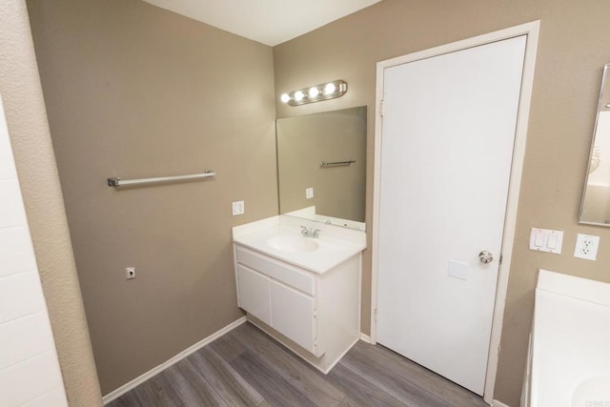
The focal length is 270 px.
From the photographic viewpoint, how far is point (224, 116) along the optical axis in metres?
2.09

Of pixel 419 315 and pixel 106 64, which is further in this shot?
pixel 419 315

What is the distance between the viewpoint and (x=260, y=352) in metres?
2.12

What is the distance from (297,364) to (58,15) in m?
2.51

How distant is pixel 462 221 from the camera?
1592 mm

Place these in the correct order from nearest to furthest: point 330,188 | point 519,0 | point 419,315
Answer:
point 519,0 < point 419,315 < point 330,188

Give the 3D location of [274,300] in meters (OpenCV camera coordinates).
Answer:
(-0.22, 0.71, 1.99)

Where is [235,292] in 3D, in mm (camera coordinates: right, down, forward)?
(-600, 769, 2357)

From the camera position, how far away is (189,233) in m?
1.99

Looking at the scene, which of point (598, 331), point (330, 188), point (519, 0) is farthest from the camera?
point (330, 188)

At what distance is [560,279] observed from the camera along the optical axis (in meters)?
1.32

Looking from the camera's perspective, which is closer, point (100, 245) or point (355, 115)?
point (100, 245)

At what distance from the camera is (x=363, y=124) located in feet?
6.30

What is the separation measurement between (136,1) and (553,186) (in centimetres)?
247

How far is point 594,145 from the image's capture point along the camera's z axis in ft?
3.85

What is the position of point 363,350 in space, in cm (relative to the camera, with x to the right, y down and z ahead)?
(45, 114, 211)

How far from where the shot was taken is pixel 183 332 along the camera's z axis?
6.73 ft

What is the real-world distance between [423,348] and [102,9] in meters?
2.86

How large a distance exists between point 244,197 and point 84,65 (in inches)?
50.6

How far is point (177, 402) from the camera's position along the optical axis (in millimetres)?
1711

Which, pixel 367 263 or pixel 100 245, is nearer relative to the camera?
pixel 100 245

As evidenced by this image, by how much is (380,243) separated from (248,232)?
3.66 feet

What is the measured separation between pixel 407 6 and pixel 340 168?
1.09 m
